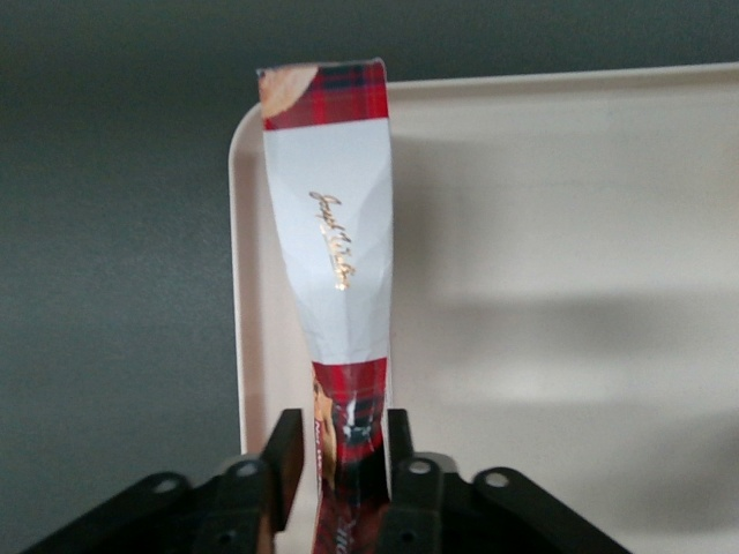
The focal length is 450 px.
Please identify which of the box at (334, 267) and the tray at (238, 289) is nearest the camera. box
What's the distance to the point at (657, 99) from the camera position, in millimetres? 208
Checking: how far is the point at (702, 66) from the box at (334, 267), in millimetres? 201
How far does the point at (667, 35) lie from the point of view of this shot, in millimetres? 208
How far is it from the point at (482, 268) over to the tray at (238, 289), in millimetres? 117
